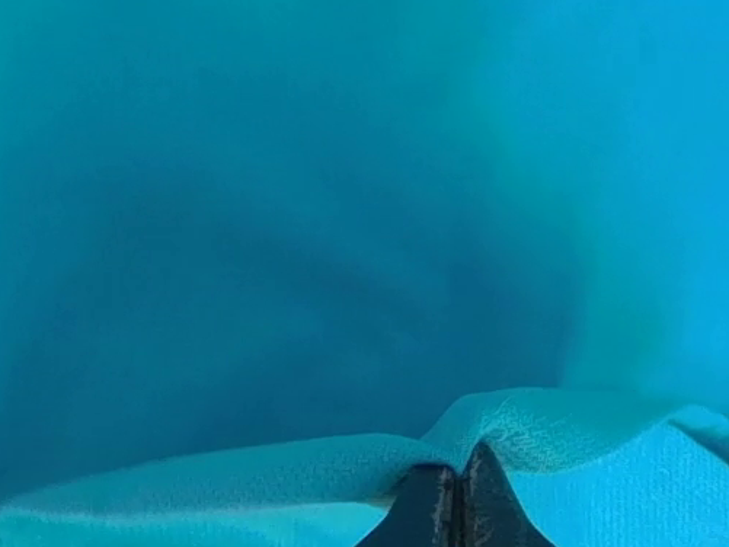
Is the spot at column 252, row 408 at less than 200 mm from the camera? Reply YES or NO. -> NO
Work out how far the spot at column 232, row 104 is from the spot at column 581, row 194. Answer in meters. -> approx. 0.102 m
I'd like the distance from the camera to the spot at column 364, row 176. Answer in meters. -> approx. 0.246 m
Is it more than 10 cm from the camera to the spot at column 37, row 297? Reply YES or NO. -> YES
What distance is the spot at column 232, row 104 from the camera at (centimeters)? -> approx. 23.0 cm
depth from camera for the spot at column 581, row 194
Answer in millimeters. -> approx. 268 mm
